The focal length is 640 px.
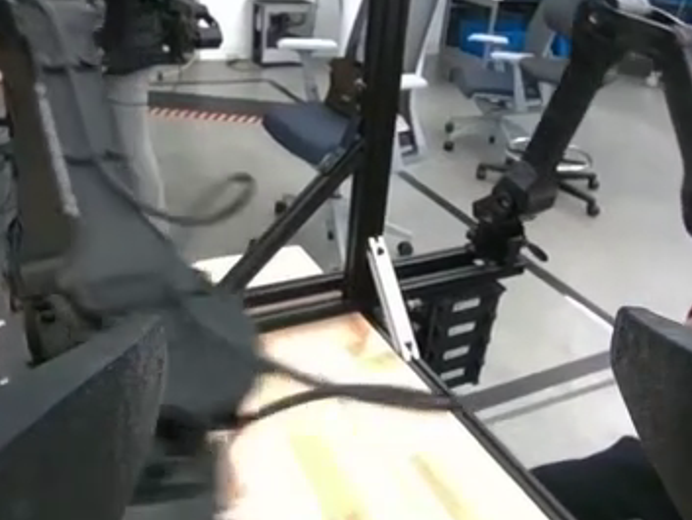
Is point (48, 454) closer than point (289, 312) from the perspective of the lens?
Yes

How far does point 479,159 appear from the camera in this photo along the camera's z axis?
12.583 ft

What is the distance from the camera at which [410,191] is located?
3383mm

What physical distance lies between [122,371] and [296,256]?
838 mm

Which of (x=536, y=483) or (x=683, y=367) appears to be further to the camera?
(x=536, y=483)

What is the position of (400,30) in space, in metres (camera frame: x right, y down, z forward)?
(0.058, -0.246, 0.671)

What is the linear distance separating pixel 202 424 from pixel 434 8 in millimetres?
2383

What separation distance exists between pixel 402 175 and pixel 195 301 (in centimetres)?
323.7

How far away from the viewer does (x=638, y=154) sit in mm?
4318

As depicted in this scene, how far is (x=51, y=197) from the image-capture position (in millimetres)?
382

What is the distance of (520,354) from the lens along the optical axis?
2244mm

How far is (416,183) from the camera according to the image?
11.210 feet

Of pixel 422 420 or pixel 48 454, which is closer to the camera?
pixel 48 454

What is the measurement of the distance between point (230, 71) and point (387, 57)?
4.742 meters

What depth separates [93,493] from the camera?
0.082m

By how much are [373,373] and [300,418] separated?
0.113 m

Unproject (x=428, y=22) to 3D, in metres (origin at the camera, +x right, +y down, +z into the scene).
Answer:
(0.314, -0.911, 2.405)

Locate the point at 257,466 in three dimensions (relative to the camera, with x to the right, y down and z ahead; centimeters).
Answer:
(-8.3, 19.2, 60.0)

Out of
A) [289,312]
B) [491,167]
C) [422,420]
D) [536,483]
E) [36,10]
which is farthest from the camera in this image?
[491,167]

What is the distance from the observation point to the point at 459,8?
529.8 centimetres

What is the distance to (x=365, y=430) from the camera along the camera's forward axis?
2.149 ft

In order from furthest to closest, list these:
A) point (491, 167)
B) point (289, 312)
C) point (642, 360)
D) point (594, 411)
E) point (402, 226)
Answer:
point (491, 167) → point (402, 226) → point (594, 411) → point (289, 312) → point (642, 360)

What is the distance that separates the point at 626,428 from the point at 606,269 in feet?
3.401
